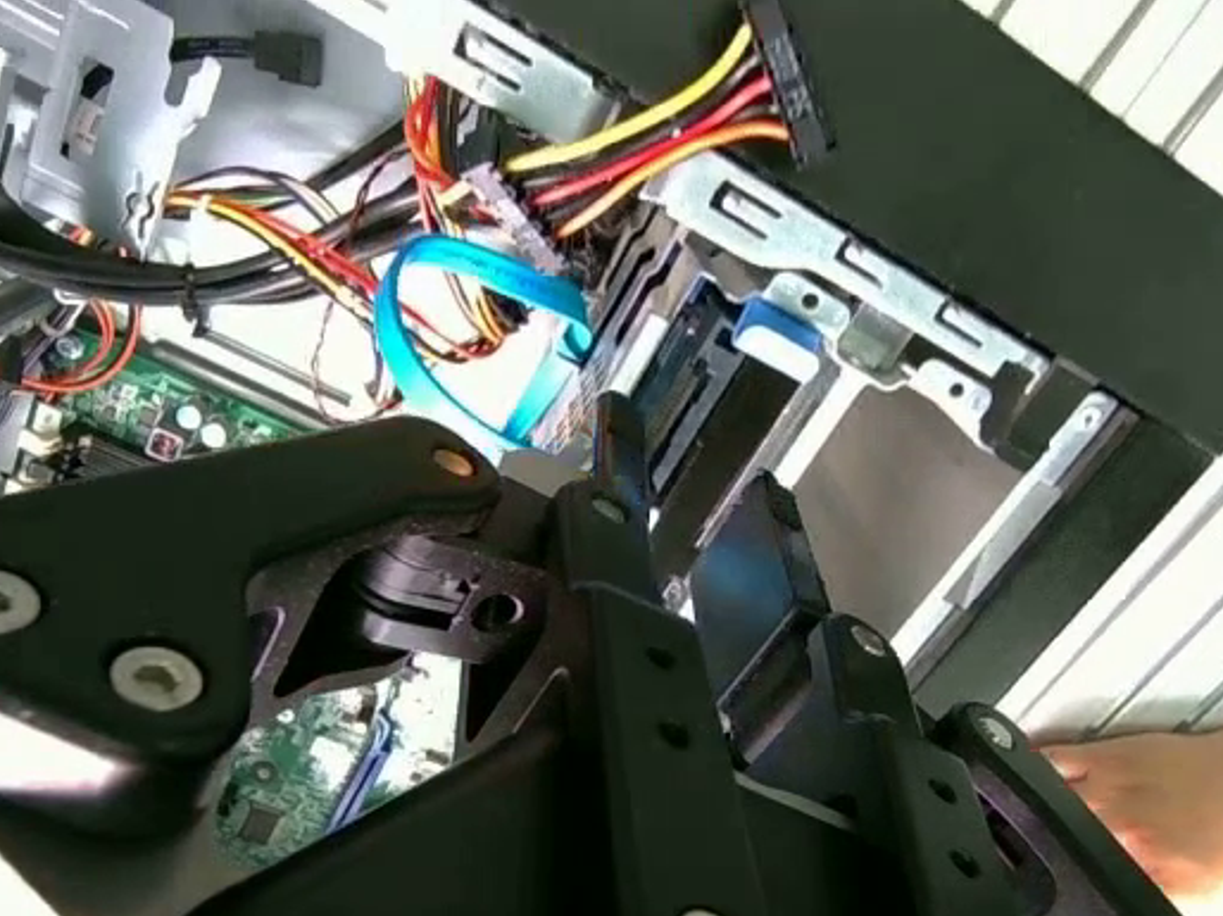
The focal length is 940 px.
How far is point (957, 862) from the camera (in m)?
0.088
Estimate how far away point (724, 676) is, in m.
0.142
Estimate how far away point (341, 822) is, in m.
0.409
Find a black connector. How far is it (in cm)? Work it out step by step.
Location: (289, 55)
Edges: (253, 59), (322, 59)
Span in the image = 322 - 253 = 69 px
True span ≈ 2.0 cm
Depth = focal length · true span / span in the image = 940 · 2.0 / 69 = 27.2 cm
